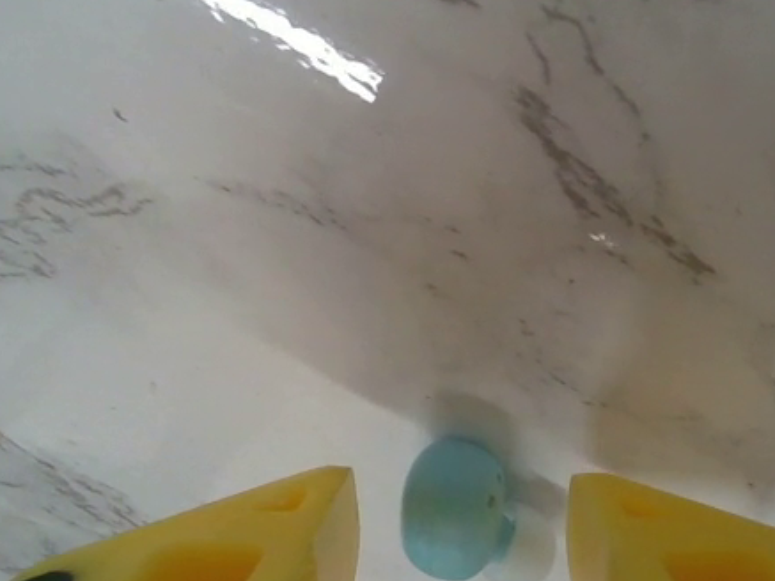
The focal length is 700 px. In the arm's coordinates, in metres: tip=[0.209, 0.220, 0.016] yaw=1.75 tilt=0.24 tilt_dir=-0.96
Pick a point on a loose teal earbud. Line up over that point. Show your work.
Loose teal earbud: pixel (453, 507)
Where the gripper would land: (467, 479)
Gap right in the image ≈ -0.002 m
Gap up in the image ≈ -0.004 m
Image right, in the arm's axes = (cos(yaw), sin(yaw)) = (cos(1.75), sin(1.75)) = (-0.178, 0.984)
Image up, in the arm's axes = (-sin(yaw), cos(yaw)) = (-0.984, -0.178)
Move = gap right * image right + gap up * image up = -0.002 * (-0.178, 0.984) + (-0.004) * (-0.984, -0.178) = (0.004, -0.001) m
Goal = tip + move = (0.209, 0.220) + (0.004, -0.001) = (0.213, 0.219) m
Distance to move = sqrt(0.004^2 + (-0.001)^2) = 0.004 m
Lined up already (within 0.02 m)? 0.004 < 0.02, so yes
